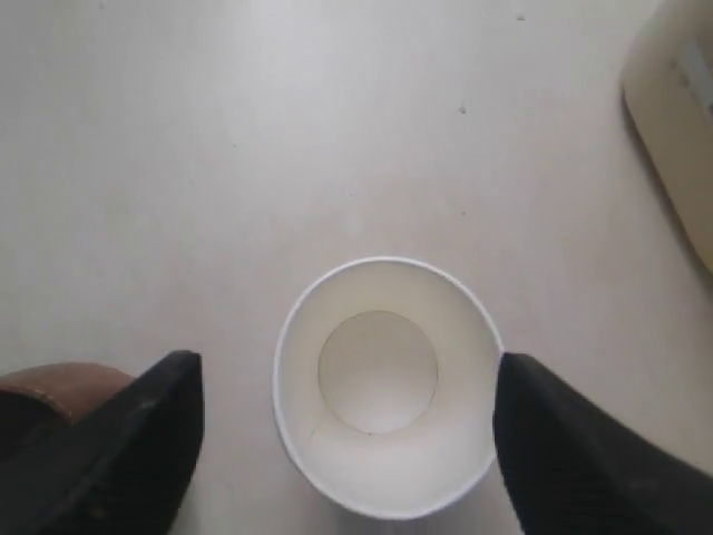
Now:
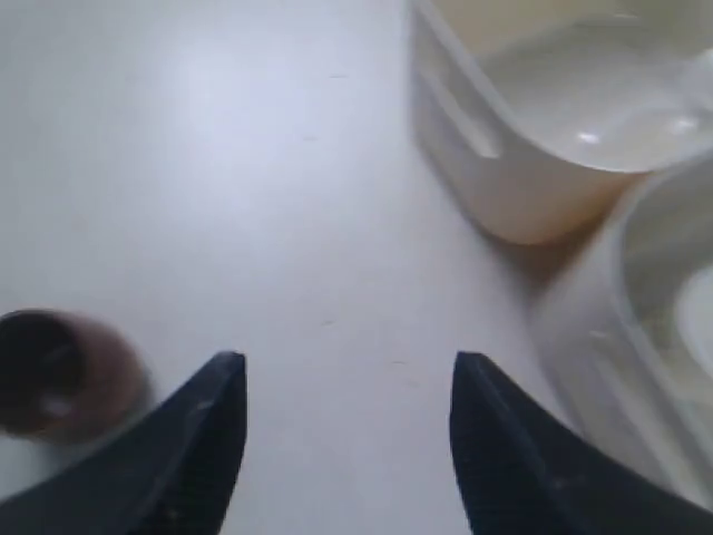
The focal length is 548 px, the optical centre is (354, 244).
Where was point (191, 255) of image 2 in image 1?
[277, 270]
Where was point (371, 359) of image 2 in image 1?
hidden
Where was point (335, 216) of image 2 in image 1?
[487, 233]
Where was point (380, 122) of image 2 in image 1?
[561, 95]
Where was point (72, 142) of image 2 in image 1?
[121, 83]
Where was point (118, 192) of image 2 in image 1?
[180, 164]
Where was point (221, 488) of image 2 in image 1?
on the gripper
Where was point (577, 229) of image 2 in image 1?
out of view
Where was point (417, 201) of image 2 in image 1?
[609, 222]
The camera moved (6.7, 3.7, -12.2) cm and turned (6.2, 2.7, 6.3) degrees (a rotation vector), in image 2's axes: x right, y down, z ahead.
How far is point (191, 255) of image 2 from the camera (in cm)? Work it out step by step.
Same point in image 1: (277, 270)
Lens distortion: small
Corrected for the turn = (277, 270) rotated by (-6.2, -2.7, -6.3) degrees = (256, 340)
Parallax in y = 340 − 255 = 85 px
Pixels from centre = 340 − 244 = 96 px
Depth = (focal length × move down − pixels from centre × move ahead) / parallax = (548 × 3.7 − 96 × (-12.2)) / 85 = (2027.6 − (-1171.2)) / 85 = 3198.8 / 85 = 37.6 cm
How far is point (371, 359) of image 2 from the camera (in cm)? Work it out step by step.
Same point in image 1: hidden, so can't triangulate
Depth ≈ 36.2 cm
